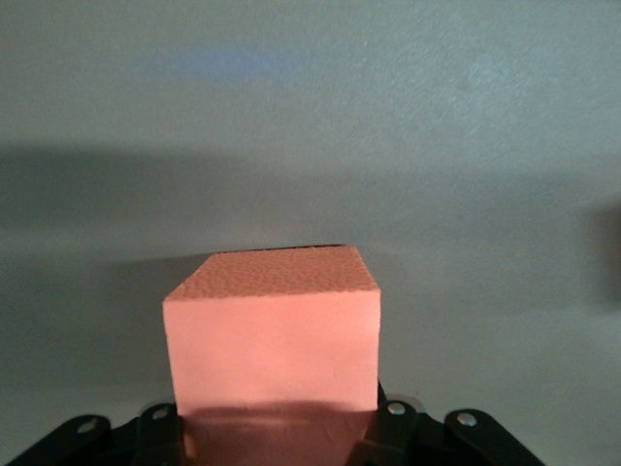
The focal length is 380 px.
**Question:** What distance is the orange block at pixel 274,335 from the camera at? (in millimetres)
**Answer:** around 105 millimetres

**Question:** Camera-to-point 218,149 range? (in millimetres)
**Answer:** around 150 millimetres

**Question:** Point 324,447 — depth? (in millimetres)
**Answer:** around 114 millimetres

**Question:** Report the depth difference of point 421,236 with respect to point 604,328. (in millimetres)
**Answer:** around -26 millimetres

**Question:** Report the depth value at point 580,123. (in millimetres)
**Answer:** around 163 millimetres

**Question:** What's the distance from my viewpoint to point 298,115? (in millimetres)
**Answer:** around 149 millimetres

